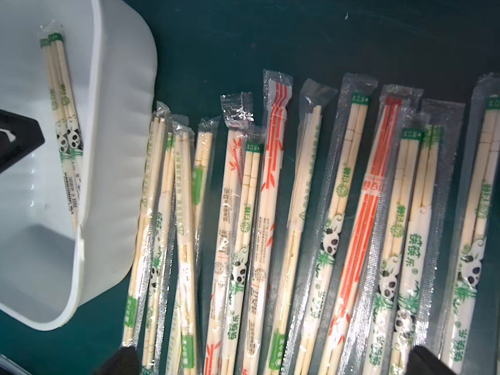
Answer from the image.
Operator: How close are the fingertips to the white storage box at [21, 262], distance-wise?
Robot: about 28.6 cm
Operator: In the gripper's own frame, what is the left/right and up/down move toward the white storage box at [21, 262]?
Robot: left by 22.9 cm and down by 7.6 cm
